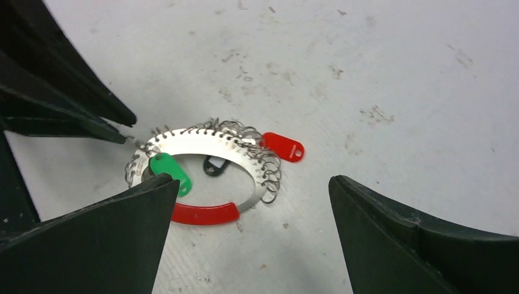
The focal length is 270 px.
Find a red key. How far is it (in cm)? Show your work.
Location: (289, 149)
Edge pixels: (264, 141), (303, 154)
Span in pixels = √((303 − 264)² + (154 − 141)²) = 41 px
Real span ≈ 4.4 cm
Depth = focal length × real span / span in pixels = 270 × 4.4 / 41 = 29.0 cm
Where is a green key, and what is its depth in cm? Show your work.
Location: (163, 162)
Edge pixels: (153, 156), (190, 189)
Span in pixels = √((190 − 153)² + (189 − 156)²) = 50 px
Real span ≈ 4.9 cm
Depth = focal length × real span / span in pixels = 270 × 4.9 / 50 = 26.5 cm
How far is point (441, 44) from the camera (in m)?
0.332
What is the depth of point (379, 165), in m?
0.277
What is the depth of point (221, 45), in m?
0.330
